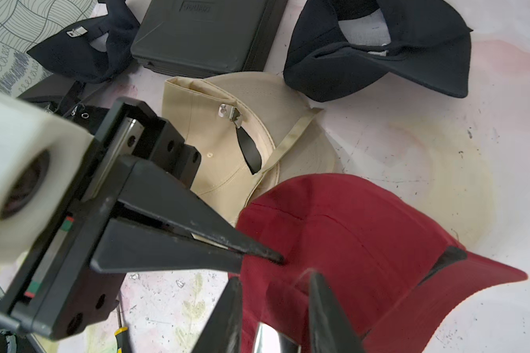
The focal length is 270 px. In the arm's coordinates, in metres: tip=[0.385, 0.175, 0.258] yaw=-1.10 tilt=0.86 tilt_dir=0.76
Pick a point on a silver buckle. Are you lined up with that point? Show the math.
Silver buckle: at (273, 350)
Going straight down, the gripper lands at: (274, 289)
Error right in the image ≈ 0.001 m
Error up in the image ≈ -0.016 m
Image right, in the arm's axes = (cos(yaw), sin(yaw)) = (cos(-1.10), sin(-1.10)) = (0.454, -0.891)
Image up, in the arm's axes = (-sin(yaw), cos(yaw)) = (0.891, 0.454)
Move = error right × image right + error up × image up = 0.001 × (0.454, -0.891) + (-0.016) × (0.891, 0.454) = (-0.014, -0.008) m
New position = tip + move = (0.385, 0.175) + (-0.014, -0.008) = (0.371, 0.167) m
Length of the move = √((-0.014)² + (-0.008)²) = 0.016 m
Lined up (within 0.02 m)? 0.016 < 0.02, so yes
